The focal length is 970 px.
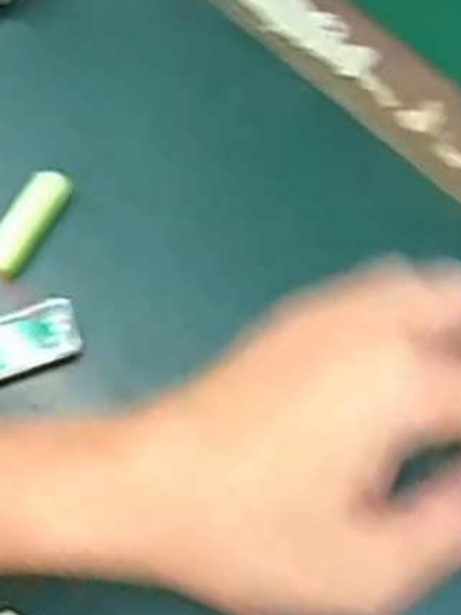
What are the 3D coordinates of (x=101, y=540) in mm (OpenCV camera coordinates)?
(-36, 65, 274)

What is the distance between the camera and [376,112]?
448 millimetres

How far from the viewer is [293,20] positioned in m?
0.459

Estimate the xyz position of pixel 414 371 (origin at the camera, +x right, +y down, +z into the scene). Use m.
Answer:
(0.051, 0.018, 0.276)

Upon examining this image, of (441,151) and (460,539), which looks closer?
(460,539)

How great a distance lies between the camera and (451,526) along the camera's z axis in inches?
11.75

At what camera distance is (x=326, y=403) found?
0.275 meters

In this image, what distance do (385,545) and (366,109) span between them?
0.227 metres

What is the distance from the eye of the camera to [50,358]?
40.0 cm

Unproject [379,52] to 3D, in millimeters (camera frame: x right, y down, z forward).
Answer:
(70, -120, 458)

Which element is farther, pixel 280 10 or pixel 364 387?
pixel 280 10

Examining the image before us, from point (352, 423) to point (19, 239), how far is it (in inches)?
7.93

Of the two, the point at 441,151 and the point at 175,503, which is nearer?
the point at 175,503

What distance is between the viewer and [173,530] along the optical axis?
0.907ft

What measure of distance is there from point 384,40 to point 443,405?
243 mm

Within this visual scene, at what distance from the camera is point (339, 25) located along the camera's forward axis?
46.2 centimetres

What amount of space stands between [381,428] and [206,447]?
0.049m

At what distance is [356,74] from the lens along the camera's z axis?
456 millimetres

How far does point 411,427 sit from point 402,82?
0.226 metres

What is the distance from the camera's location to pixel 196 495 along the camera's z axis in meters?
0.276

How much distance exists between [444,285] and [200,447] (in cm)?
9.7
